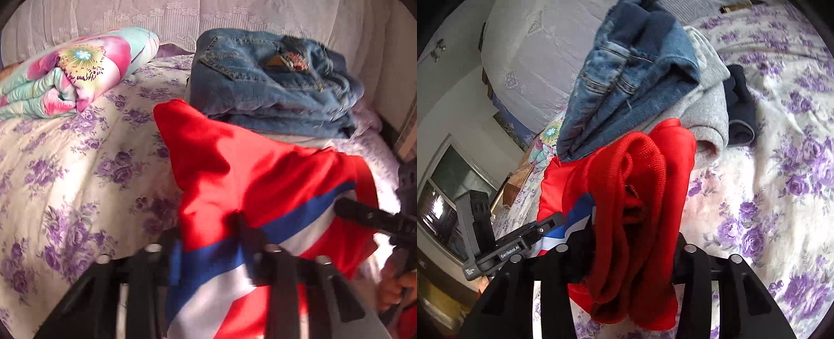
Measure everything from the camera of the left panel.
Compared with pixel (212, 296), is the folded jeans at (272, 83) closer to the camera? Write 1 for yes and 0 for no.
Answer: 0
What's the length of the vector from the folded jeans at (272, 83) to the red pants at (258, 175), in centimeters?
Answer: It comes to 8.6 cm.
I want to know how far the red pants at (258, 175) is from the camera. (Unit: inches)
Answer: Around 5.4 in.
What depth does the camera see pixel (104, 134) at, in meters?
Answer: It's roughly 0.181 m from the lens.
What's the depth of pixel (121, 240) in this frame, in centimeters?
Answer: Looks like 10.9 cm.
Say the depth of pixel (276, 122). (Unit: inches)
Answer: It's about 6.3 in away.
